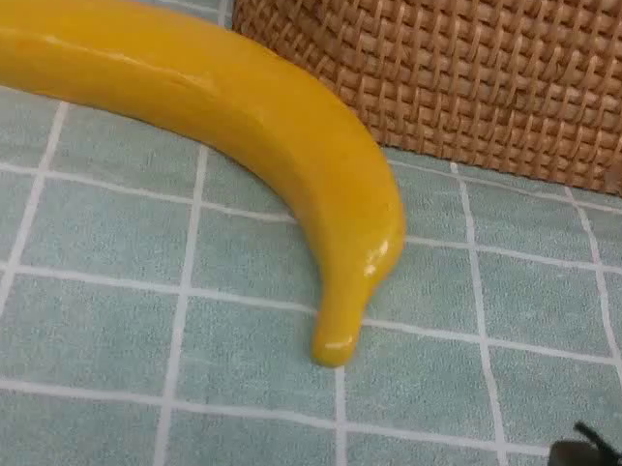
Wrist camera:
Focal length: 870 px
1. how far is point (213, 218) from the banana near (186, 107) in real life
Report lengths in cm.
Around 4.2 cm, point to point.
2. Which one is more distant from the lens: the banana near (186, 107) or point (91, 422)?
The more distant is the banana near (186, 107).
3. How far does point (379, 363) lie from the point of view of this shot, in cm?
Approximately 27.2 cm.
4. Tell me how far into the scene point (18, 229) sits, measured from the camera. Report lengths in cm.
Roughly 27.4 cm.
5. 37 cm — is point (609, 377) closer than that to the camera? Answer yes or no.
yes
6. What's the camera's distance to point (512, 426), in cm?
I'd estimate 26.7 cm.
